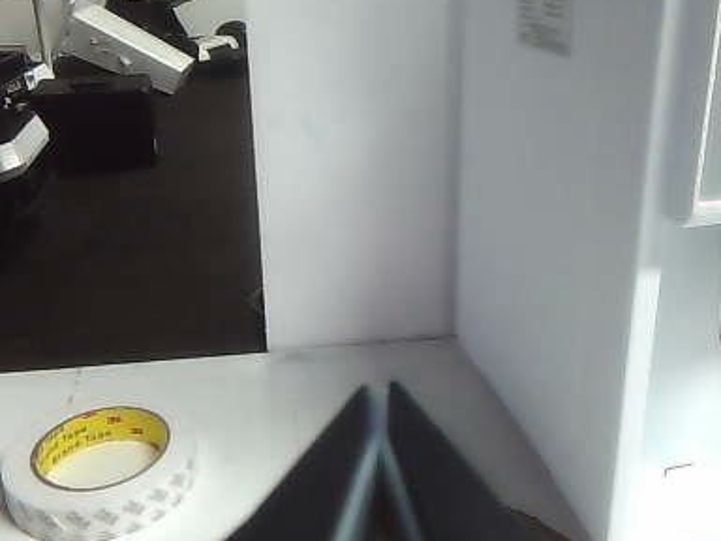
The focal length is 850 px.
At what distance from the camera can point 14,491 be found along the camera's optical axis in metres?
0.530

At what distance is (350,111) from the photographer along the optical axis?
60.9 cm

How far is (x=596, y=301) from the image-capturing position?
439mm

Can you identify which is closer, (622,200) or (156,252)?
(622,200)

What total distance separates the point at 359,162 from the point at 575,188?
0.219m

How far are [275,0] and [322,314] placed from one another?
249 millimetres

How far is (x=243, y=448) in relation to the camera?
1.928 ft

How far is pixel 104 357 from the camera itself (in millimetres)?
1932

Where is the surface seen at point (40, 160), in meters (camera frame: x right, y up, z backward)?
(-0.983, 0.339, -2.624)

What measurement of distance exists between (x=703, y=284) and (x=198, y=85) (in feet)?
11.525

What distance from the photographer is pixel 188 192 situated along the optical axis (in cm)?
274.2

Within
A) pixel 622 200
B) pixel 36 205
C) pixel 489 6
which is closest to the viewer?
pixel 622 200

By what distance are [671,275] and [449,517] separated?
0.378 meters

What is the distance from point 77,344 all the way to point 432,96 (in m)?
1.568

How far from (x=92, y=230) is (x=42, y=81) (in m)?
0.816

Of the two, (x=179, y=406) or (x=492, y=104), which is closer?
(x=492, y=104)

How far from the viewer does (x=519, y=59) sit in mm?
491

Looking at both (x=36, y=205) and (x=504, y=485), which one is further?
(x=36, y=205)

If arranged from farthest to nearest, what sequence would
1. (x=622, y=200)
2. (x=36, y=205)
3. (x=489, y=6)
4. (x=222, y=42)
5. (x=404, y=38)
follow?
(x=222, y=42)
(x=36, y=205)
(x=404, y=38)
(x=489, y=6)
(x=622, y=200)

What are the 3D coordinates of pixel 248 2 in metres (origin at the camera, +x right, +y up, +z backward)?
(-0.076, 0.182, -0.569)

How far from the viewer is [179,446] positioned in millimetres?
555

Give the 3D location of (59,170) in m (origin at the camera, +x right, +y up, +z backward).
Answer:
(-1.046, 0.351, -2.967)

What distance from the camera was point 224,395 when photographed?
25.16 inches
